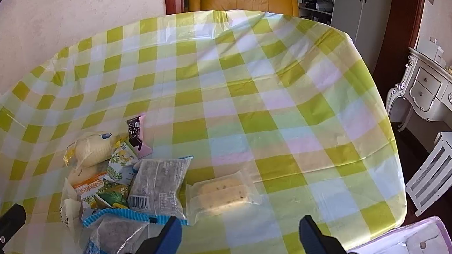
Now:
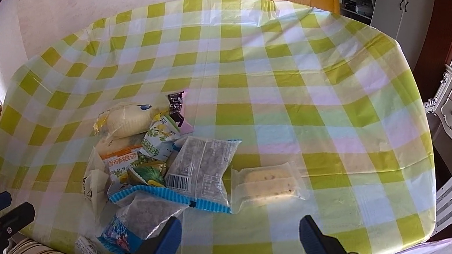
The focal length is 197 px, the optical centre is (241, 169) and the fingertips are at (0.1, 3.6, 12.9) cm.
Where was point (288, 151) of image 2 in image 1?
[241, 159]
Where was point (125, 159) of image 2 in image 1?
[93, 186]
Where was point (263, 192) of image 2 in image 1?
[215, 202]
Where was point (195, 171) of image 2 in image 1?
[152, 190]
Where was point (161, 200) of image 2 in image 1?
[125, 220]
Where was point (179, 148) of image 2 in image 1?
[136, 171]
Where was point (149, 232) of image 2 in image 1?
[117, 249]
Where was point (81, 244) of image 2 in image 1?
out of view
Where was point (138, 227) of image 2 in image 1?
[108, 246]
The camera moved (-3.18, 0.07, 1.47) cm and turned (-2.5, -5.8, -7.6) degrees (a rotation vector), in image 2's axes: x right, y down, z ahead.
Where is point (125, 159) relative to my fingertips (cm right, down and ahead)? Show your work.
Match in image 1: (93, 186)
Lens distortion: too large to triangulate
Depth: about 19.9 cm
Right of the camera: about -13.4 cm
Down from the camera: about -1.2 cm
From the fingertips = (right, down, depth) - fingertips = (-13.4, -1.2, 19.9) - (0.1, 3.6, 12.9) = (-13.5, -4.8, 7.0) cm
Between the fingers? no
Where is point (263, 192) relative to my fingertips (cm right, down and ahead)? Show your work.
Match in image 1: (215, 202)
Lens distortion: small
With the camera's turn undone = (215, 202) rotated by (2.5, 5.8, 7.6) degrees = (232, 191)
Parallax in x = 232 - 263 = -31 px
Pixels from centre = 232 - 241 = -9 px
Depth = (focal length * move right - pixels from centre * move ahead) / parallax = (197 * (-3.18) - (-9) * 1.47) / (-31) = (-626.46 - (-13.23)) / (-31) = -613.23 / (-31) = 19.8 cm
Right of the camera = (x - centre x) * depth / focal length = (263 - 241) * 19.8 / 197 = 2.2 cm
Down from the camera = (y - centre y) * depth / focal length = (192 - 169) * 19.8 / 197 = 2.3 cm
From the fingertips = (right, down, depth) - fingertips = (2.2, 2.3, 19.8) - (0.1, 3.6, 12.9) = (2.1, -1.3, 6.9) cm
Between the fingers? no
